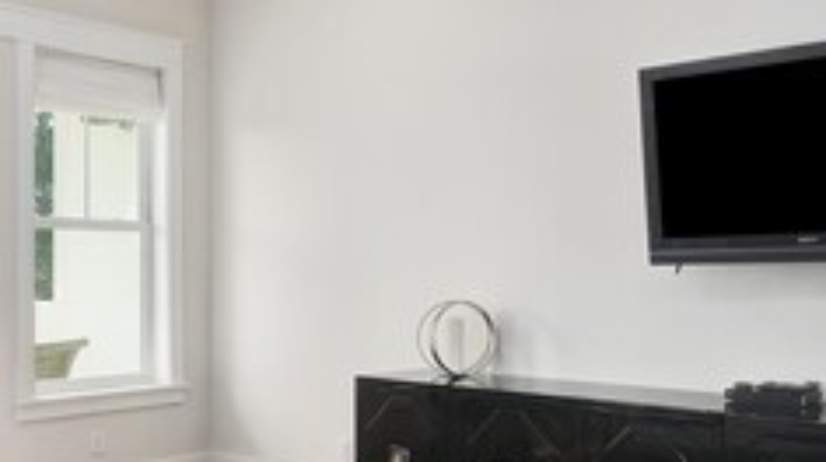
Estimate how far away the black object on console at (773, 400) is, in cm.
330.5
